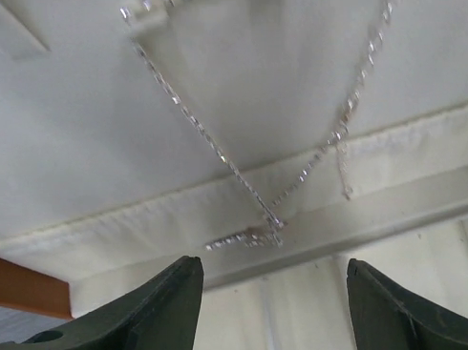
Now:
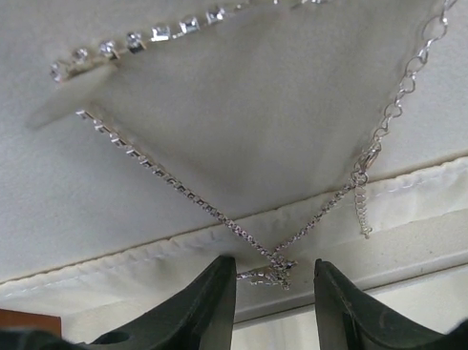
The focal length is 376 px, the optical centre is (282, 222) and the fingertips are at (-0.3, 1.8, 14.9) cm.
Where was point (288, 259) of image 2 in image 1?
[281, 218]
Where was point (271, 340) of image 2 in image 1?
[264, 303]
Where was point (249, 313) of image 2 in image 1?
[245, 271]
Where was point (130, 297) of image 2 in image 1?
[137, 259]
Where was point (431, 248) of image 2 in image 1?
[402, 208]
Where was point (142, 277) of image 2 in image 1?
[153, 232]
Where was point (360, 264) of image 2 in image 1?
[342, 223]
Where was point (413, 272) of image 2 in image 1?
[387, 231]
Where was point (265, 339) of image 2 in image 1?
[258, 302]
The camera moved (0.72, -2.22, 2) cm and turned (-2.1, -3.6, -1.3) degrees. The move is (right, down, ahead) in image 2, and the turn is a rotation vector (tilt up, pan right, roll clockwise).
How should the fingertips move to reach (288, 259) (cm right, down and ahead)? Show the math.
Match in image 1: (281, 218)
Lens distortion: small
With the camera's turn undone = (281, 218) rotated by (2.1, 3.6, 1.3) degrees = (305, 204)
Disparity in y = 204 − 259 = -55 px
Pixels from centre = 204 − 222 = -18 px
Depth = (focal length × move down − pixels from centre × move ahead) / disparity = (376 × (-2.22) − (-18) × 2) / (-55) = (-834.72 − (-36)) / (-55) = -798.72 / (-55) = 14.5 cm
Right of the camera = (x − centre x) × depth / focal length = (288 − 282) × 14.5 / 376 = 0.2 cm
Down from the camera = (y − centre y) × depth / focal length = (259 − 222) × 14.5 / 376 = 1.4 cm
From the fingertips = (right, down, depth) − fingertips = (0.2, 1.4, 14.5) − (-0.3, 1.8, 14.9) = (0.5, -0.4, -0.4) cm
Between the fingers? yes
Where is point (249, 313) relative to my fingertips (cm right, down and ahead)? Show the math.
Match in image 1: (245, 271)
Lens distortion: small
With the camera's turn undone = (245, 271) rotated by (2.1, 3.6, 1.3) degrees = (268, 256)
Disparity in y = 256 − 313 = -57 px
Pixels from centre = 256 − 222 = 34 px
Depth = (focal length × move down − pixels from centre × move ahead) / disparity = (376 × (-2.22) − 34 × 2) / (-57) = (-834.72 − 68) / (-57) = -902.72 / (-57) = 15.8 cm
Right of the camera = (x − centre x) × depth / focal length = (249 − 282) × 15.8 / 376 = -1.4 cm
Down from the camera = (y − centre y) × depth / focal length = (313 − 222) × 15.8 / 376 = 3.8 cm
From the fingertips = (right, down, depth) − fingertips = (-1.4, 3.8, 15.8) − (-0.3, 1.8, 14.9) = (-1.1, 2.0, 0.9) cm
Between the fingers? no
